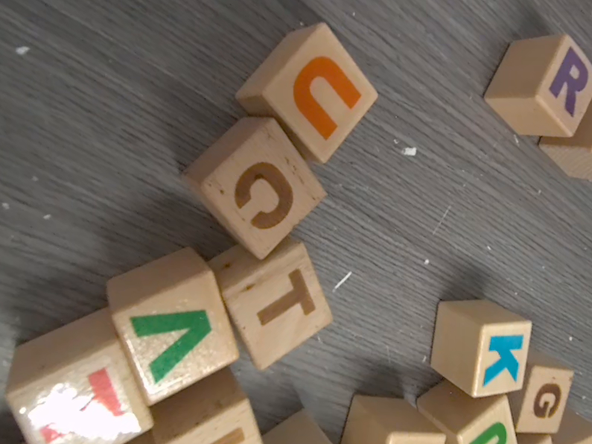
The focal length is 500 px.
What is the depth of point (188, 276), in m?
0.145
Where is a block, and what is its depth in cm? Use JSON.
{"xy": [309, 87], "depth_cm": 15.1}
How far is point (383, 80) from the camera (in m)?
0.197
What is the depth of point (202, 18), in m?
0.162
